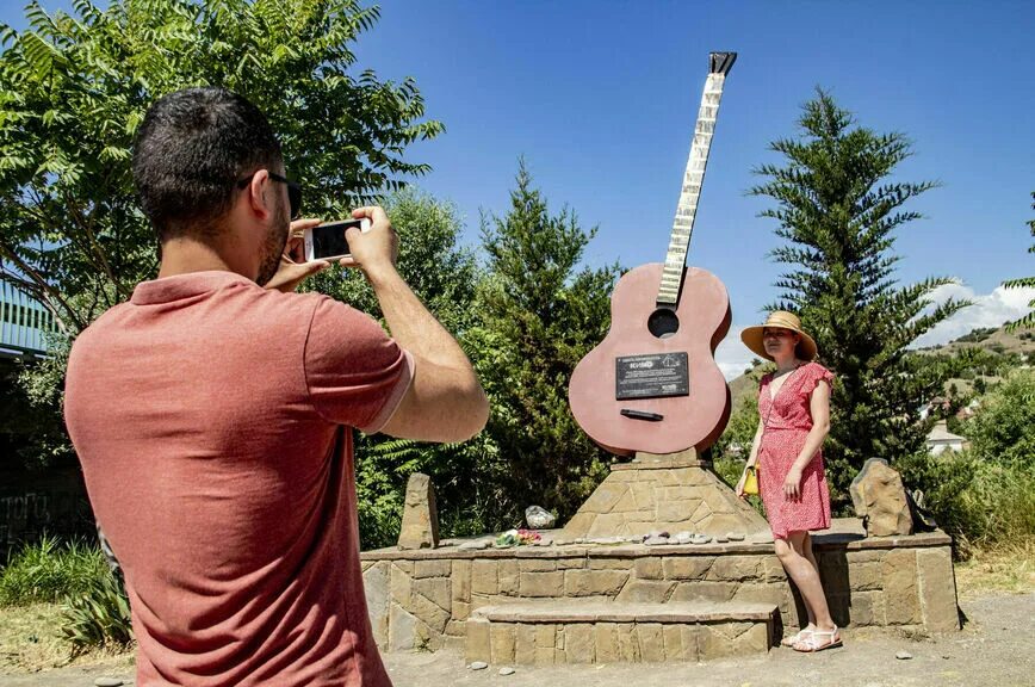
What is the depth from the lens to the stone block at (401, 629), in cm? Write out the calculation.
Edge pixels: (395, 602), (394, 651)
Real span parallel to the image plane ≈ 38.2 cm
Span in pixels = √((395 - 394)² + (651 - 602)²) = 49 px
Focal length ≈ 910 px
Depth = focal length × real span / span in pixels = 910 × 38.2 / 49 = 709.4 cm
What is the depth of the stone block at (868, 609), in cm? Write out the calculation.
Edge pixels: (848, 607), (884, 607)
Real span parallel to the image plane ≈ 24.9 cm
Span in pixels = 884 - 848 = 36 px
Depth = focal length × real span / span in pixels = 910 × 24.9 / 36 = 629.4 cm
